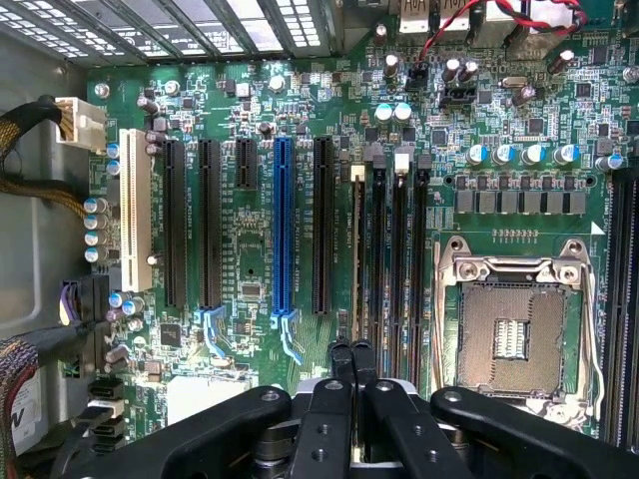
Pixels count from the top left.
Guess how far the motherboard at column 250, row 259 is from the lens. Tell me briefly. The depth is 0.21 m.
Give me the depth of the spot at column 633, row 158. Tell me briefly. It's 0.18 m away.
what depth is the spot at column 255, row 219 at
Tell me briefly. Estimated at 0.21 m.
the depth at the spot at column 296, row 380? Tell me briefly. The depth is 0.21 m.
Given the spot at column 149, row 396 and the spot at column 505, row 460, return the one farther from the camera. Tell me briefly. The spot at column 149, row 396 is deeper.
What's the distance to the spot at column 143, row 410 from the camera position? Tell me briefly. Estimated at 0.23 m.
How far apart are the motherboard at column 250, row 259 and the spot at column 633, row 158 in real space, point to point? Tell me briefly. Approximately 0.19 m.
